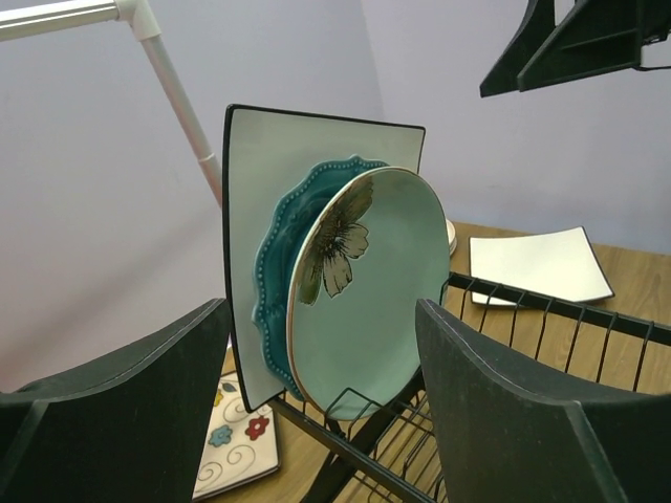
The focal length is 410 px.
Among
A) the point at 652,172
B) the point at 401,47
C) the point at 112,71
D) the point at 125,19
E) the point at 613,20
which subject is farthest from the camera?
the point at 401,47

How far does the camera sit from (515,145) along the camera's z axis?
32.88 inches

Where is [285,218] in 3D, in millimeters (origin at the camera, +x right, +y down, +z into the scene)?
(-36, -26, 283)

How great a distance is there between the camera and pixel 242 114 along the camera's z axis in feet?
0.853

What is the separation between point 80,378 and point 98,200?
598 millimetres

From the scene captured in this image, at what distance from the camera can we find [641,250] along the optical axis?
2.377 feet

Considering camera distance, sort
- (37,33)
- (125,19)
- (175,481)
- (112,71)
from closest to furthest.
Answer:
(175,481)
(37,33)
(125,19)
(112,71)

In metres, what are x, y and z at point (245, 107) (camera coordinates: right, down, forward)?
(-0.059, -0.096, 0.262)

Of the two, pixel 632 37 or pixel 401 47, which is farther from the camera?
pixel 401 47

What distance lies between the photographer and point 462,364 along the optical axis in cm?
9.4

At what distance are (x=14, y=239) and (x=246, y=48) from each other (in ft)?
1.518

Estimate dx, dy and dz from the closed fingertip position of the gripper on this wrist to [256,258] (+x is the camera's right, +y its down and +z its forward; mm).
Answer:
(-47, -18, 120)

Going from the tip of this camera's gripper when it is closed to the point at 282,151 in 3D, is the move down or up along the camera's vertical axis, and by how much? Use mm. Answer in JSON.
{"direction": "up", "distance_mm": 93}

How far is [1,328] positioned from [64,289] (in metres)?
0.084

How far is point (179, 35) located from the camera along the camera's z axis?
0.619 m

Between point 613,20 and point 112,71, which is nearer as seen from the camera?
point 613,20

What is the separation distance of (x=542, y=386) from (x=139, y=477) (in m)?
0.081

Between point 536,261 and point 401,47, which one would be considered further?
point 401,47

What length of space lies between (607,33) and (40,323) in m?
0.710

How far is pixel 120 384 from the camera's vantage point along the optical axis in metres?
0.077

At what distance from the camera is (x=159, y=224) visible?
659 millimetres

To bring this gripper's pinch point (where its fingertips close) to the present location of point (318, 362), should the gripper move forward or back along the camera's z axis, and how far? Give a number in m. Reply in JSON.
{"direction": "forward", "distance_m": 0.136}

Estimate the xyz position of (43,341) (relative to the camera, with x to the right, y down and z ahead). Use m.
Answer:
(-0.414, 0.118, 0.570)

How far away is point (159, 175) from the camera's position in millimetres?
644

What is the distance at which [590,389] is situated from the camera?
68 millimetres

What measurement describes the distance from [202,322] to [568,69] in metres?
0.316

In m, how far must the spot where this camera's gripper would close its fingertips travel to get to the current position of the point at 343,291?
0.156
